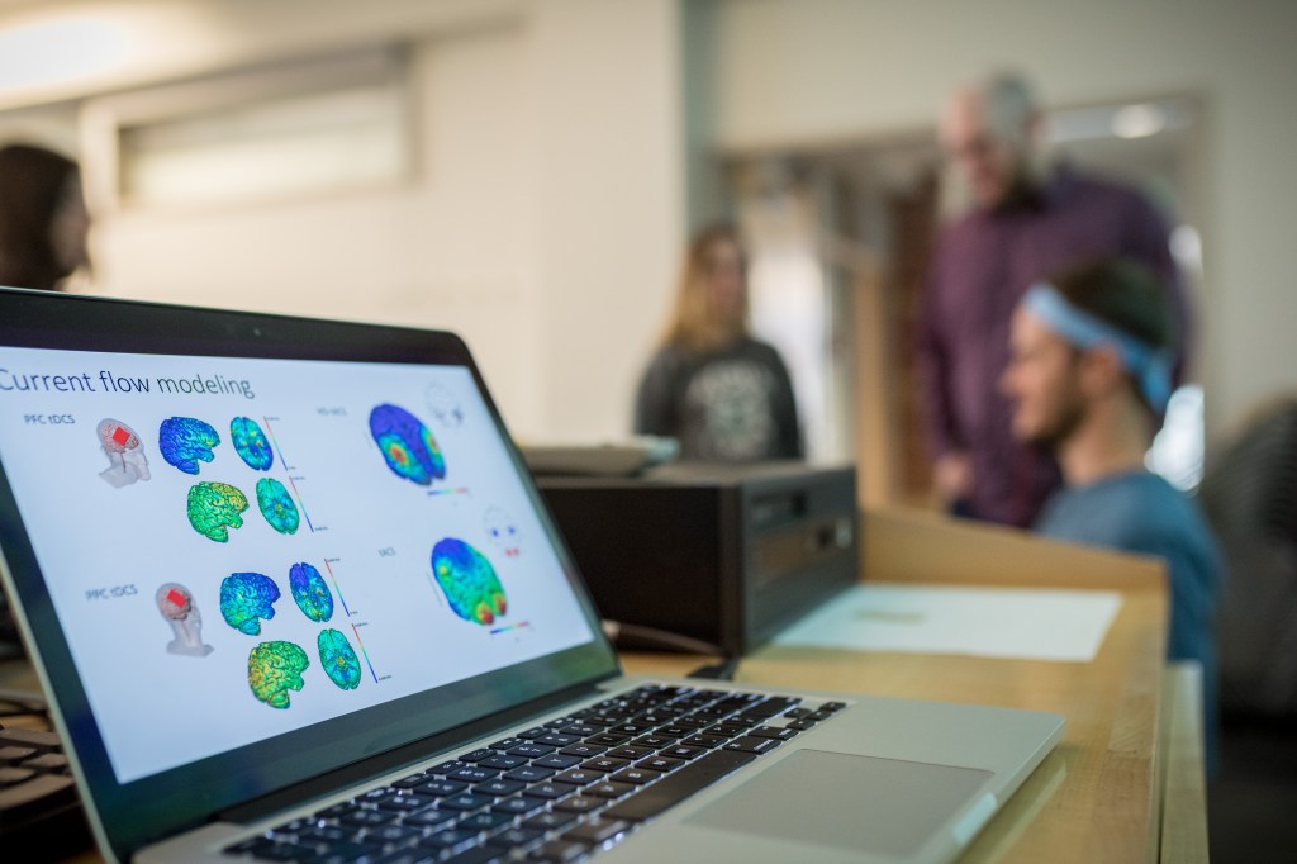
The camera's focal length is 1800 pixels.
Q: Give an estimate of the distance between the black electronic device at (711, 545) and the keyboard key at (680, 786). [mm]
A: That's roughly 337 millimetres.
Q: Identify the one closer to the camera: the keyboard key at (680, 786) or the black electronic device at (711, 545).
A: The keyboard key is nearer the lens.
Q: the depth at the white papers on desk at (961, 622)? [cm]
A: The white papers on desk at (961, 622) sits about 117.3 centimetres away.
